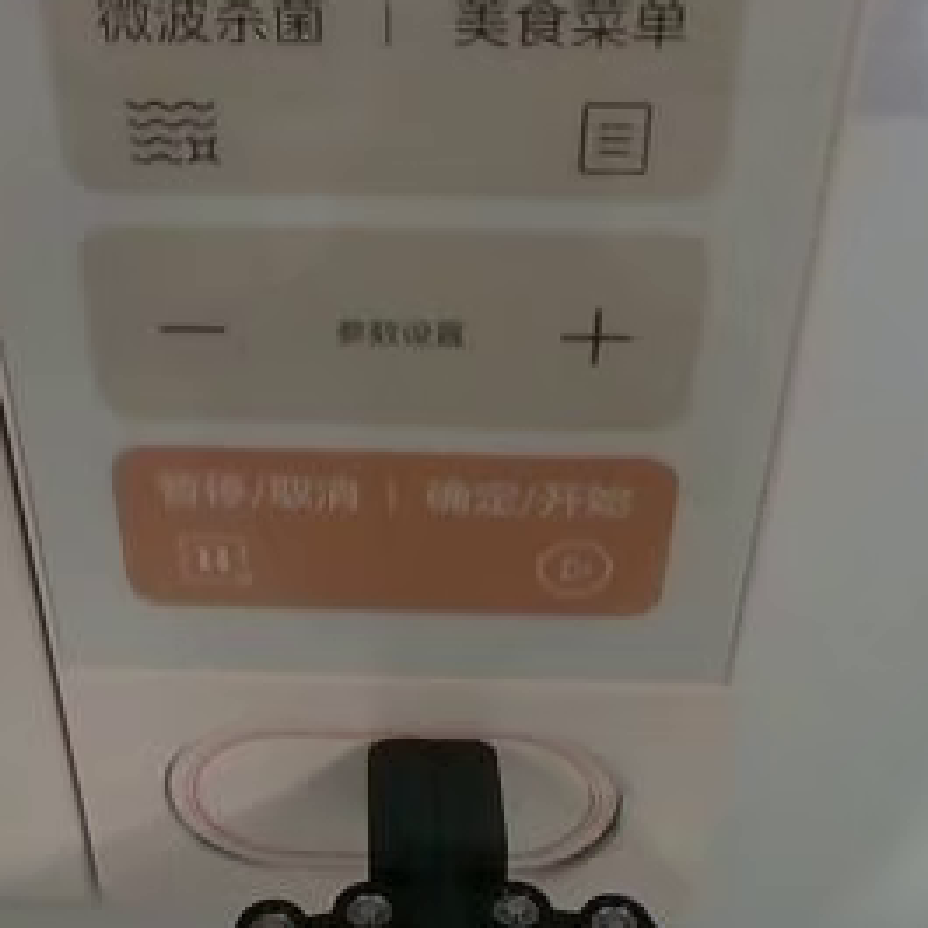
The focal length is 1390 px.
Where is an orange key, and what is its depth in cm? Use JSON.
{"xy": [397, 534], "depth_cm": 14.7}
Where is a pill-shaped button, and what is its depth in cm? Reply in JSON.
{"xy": [264, 789], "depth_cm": 17.4}
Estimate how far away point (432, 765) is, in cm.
15.7
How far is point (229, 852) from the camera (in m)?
0.182
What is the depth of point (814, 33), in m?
0.114
